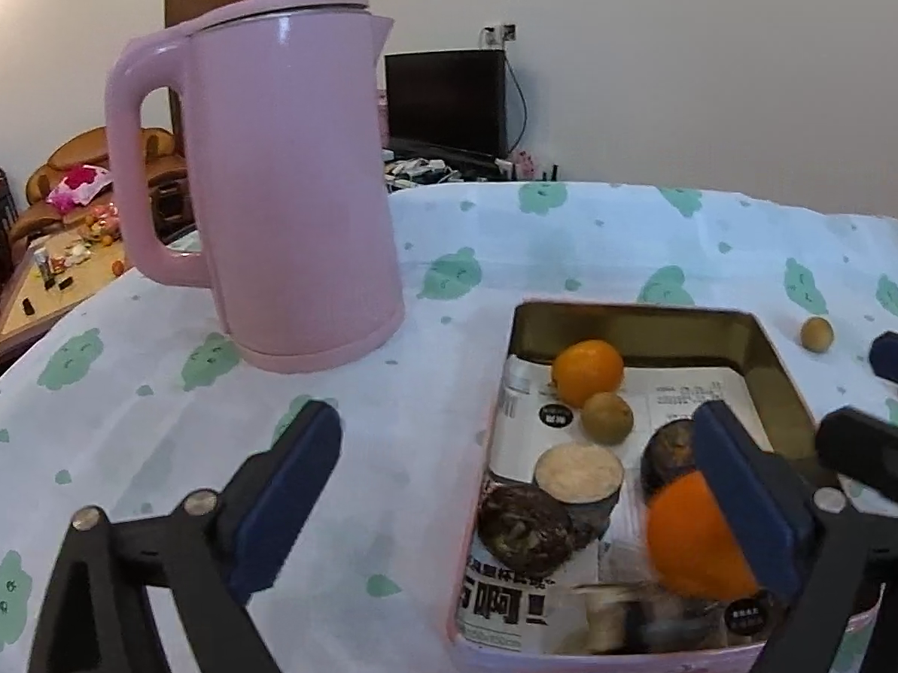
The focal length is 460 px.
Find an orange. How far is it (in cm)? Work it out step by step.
Location: (586, 369)
Opposite edges: (555, 386), (620, 355)
Apparent size = sqrt((620 - 555)^2 + (386 - 355)^2) = 72 px
Physical size ≈ 3.9 cm
Distance = focal length * physical size / apparent size = 460 * 3.9 / 72 = 24.9 cm
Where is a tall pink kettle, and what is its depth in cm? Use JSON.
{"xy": [272, 77], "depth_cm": 20.1}
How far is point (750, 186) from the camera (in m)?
1.277
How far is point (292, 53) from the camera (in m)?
0.201
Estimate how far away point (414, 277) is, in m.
0.373
